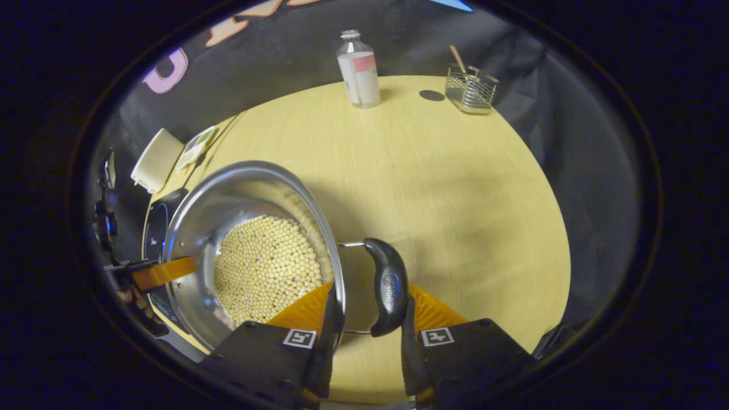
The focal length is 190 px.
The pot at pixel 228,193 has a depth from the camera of 18.4 cm.
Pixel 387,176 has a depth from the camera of 23.7 cm.
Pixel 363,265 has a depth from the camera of 19.2 cm.
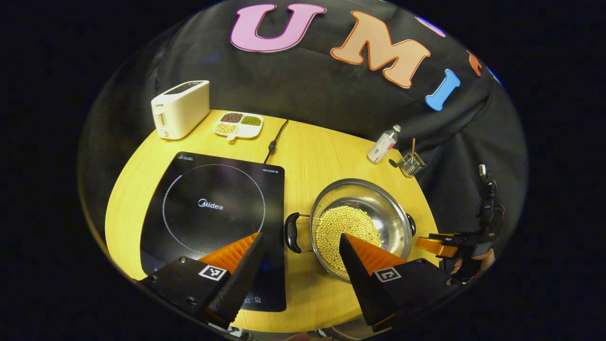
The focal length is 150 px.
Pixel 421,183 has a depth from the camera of 64.1 cm.
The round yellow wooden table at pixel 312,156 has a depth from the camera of 45.6 cm.
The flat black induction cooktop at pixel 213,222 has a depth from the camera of 20.6 cm.
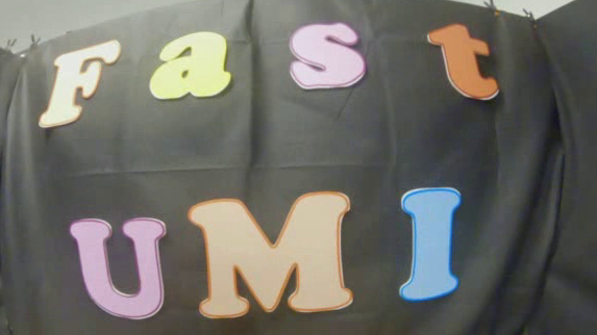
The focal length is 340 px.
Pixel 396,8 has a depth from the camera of 89.9 cm.
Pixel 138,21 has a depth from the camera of 90.1 cm.
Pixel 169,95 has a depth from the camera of 83.3 cm.
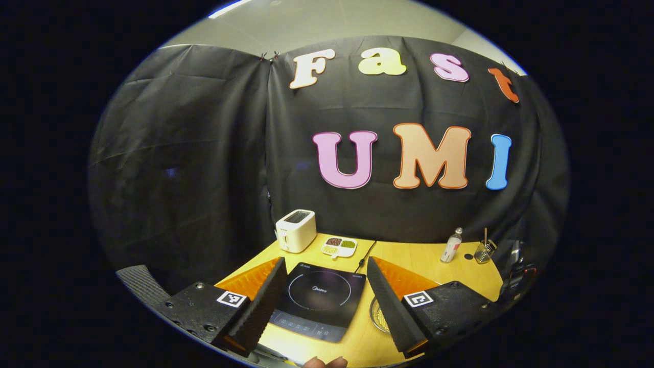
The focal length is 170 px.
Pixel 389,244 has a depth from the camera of 69.9 cm.
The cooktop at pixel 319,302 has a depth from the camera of 36.1 cm.
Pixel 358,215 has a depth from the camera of 75.4 cm.
